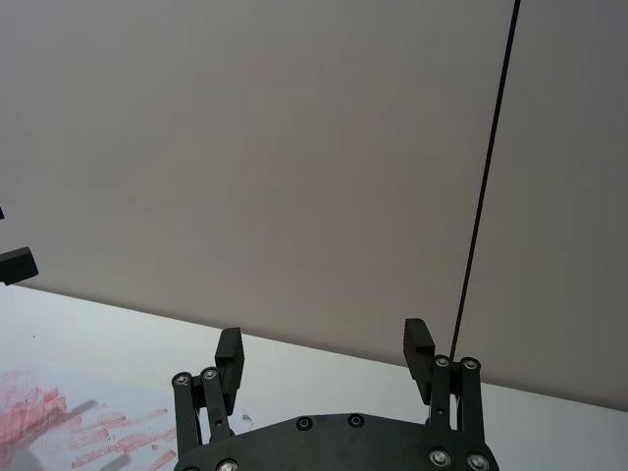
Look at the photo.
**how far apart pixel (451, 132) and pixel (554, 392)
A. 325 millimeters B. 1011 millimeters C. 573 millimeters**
A

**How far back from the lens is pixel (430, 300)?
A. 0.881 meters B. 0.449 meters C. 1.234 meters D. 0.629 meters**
B

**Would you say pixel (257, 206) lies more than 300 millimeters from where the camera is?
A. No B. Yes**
B

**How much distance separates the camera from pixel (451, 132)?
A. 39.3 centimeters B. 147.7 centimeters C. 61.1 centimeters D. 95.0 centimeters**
A

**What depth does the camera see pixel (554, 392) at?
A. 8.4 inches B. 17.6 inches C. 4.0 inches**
B

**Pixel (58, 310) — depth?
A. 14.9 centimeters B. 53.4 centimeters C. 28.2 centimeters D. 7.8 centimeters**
B

